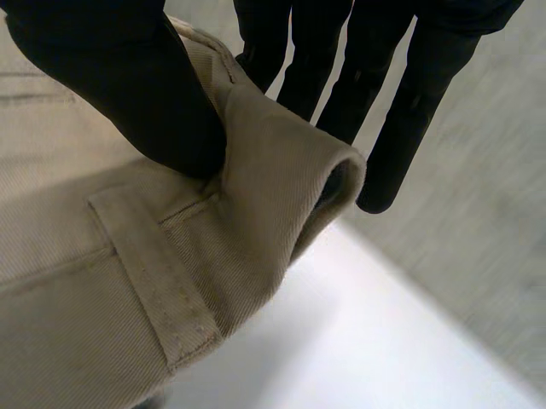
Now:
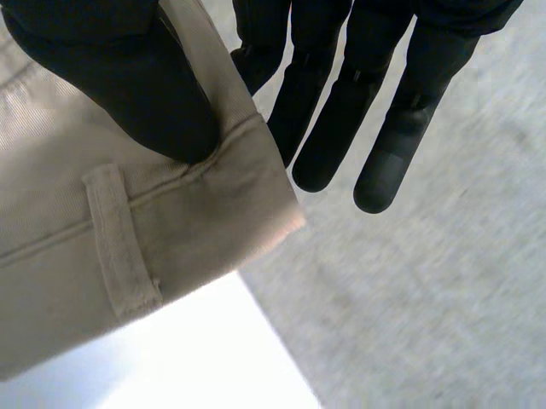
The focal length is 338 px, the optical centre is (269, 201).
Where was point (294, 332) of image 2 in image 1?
[481, 316]
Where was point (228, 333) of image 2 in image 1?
[381, 333]
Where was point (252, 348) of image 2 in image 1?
[424, 350]
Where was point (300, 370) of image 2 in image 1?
[510, 376]
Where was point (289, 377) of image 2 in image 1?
[497, 389]
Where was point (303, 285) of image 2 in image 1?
[475, 239]
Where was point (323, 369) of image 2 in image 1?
out of view
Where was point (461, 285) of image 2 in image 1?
out of view
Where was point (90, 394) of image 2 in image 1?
out of view
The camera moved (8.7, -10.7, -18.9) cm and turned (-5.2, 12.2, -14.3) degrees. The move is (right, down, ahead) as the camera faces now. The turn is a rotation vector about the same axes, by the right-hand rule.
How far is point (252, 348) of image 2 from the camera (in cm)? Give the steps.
Match in image 1: (424, 350)
Lens distortion: small
Without the rotation = (424, 350) rotated by (5.2, -12.2, 14.3) degrees = (307, 329)
Shift in x = 307 - 252 = 55 px
Pixels from centre = 307 - 269 = 38 px
Depth = (focal length * move right - pixels from centre * move ahead) / shift = (338 * 8.7 - 38 * (-18.9)) / 55 = (2940.6 - (-718.2)) / 55 = 3658.8 / 55 = 66.5 cm
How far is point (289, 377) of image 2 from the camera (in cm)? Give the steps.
Match in image 1: (497, 389)
Lens distortion: small
Without the rotation = (497, 389) rotated by (5.2, -12.2, 14.3) degrees = (357, 371)
Shift in x = 357 - 289 = 68 px
Pixels from centre = 357 - 269 = 88 px
Depth = (focal length * move right - pixels from centre * move ahead) / shift = (338 * 8.7 - 88 * (-18.9)) / 68 = (2940.6 - (-1663.2)) / 68 = 4603.8 / 68 = 67.7 cm
